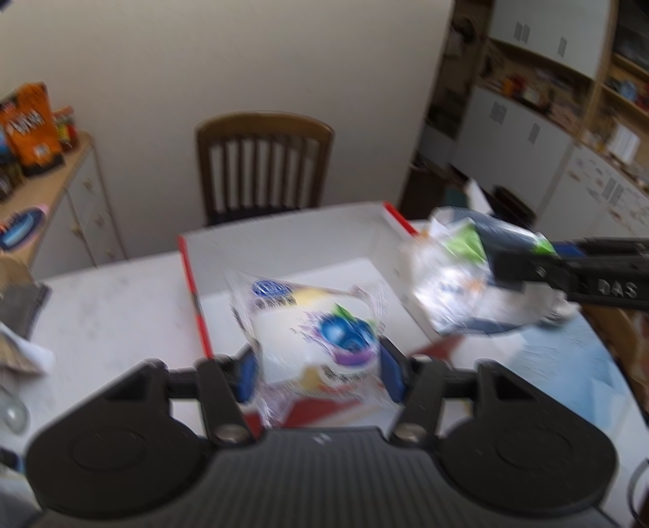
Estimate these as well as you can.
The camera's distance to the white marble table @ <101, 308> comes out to 342 mm.
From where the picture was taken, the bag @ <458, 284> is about 176 mm away.
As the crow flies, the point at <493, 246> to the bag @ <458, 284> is 36 mm.
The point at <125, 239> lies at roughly 1011 mm from the camera.
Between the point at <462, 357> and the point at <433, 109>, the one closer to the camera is the point at <462, 357>.
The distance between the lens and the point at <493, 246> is 175 mm.
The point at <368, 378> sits 133 mm from the camera.
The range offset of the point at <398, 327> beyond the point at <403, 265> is 196 mm.
